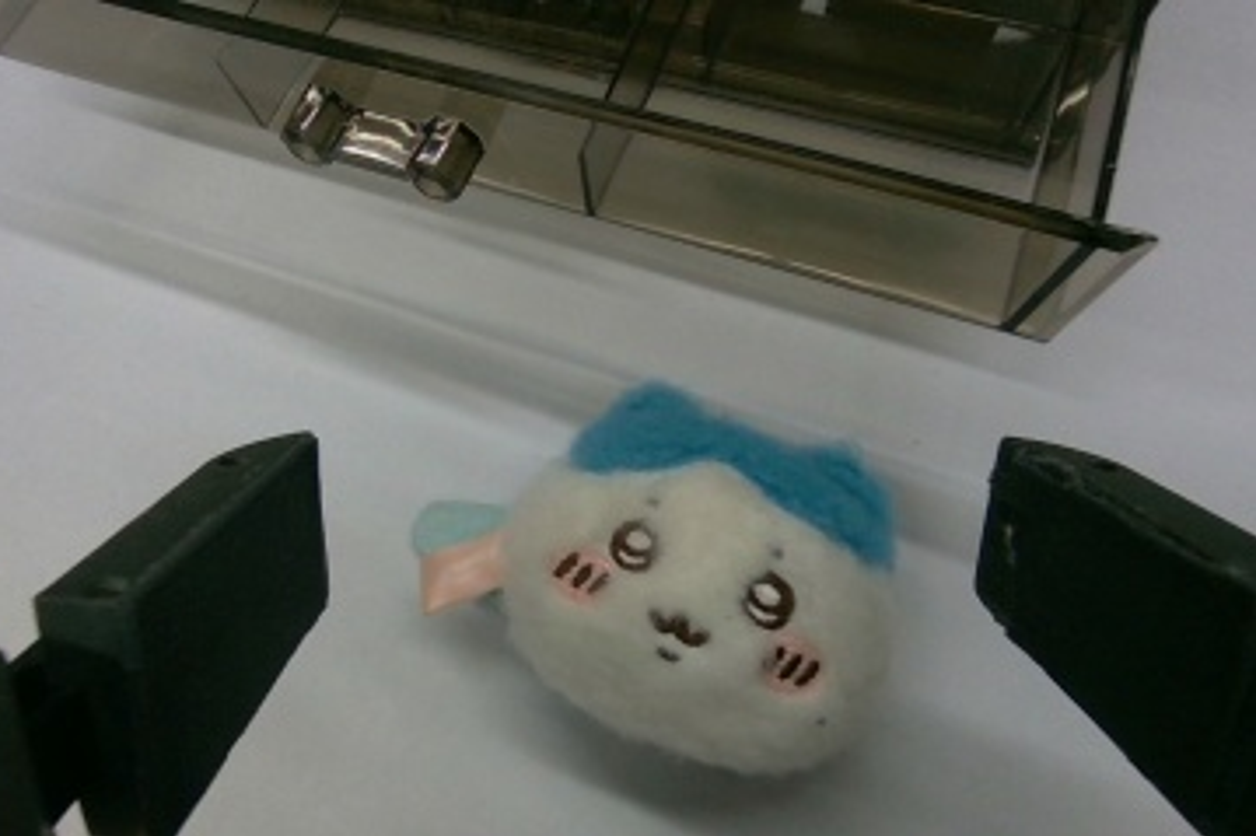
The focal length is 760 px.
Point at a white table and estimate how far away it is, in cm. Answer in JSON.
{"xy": [68, 351], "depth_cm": 17.6}
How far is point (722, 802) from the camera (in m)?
0.129
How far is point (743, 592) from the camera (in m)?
0.107
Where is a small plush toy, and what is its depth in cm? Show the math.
Position in the image: (708, 606)
Edge pixels: (509, 514), (886, 644)
Size in the image = √((886 − 509)² + (644 − 514)²) = 399 px
Physical size ≈ 6.0 cm
Depth = focal length × physical size / size in the image = 760 × 6.0 / 399 = 11.4 cm
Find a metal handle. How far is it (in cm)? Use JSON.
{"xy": [369, 138], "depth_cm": 12.7}
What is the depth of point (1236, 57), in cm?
18.2
